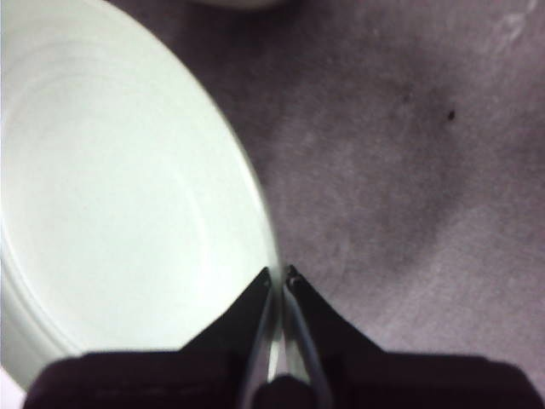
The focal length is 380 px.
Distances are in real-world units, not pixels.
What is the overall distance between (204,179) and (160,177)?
0.073 ft

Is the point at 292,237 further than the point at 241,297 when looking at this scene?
Yes

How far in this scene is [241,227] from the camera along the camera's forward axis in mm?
150

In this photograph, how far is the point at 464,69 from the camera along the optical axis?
7.60 inches

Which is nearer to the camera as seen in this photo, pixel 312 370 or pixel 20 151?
pixel 312 370

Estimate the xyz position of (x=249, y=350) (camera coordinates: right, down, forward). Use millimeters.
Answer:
(-6, 31, 81)

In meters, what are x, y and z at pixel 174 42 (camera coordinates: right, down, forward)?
(-0.074, -0.114, 0.272)

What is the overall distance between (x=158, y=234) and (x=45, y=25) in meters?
0.094

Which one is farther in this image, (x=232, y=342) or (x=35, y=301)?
(x=35, y=301)

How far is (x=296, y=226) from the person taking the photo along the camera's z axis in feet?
0.770

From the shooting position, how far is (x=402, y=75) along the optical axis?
20.5 cm

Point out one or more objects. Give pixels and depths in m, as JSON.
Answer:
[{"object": "table", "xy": [409, 170], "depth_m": 0.206}]

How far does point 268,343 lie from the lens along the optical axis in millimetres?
110

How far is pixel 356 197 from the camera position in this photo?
21.8 centimetres

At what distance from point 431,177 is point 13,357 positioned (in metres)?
0.230

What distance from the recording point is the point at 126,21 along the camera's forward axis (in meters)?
0.131

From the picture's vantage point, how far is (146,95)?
151 millimetres

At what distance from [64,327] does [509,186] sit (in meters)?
0.236
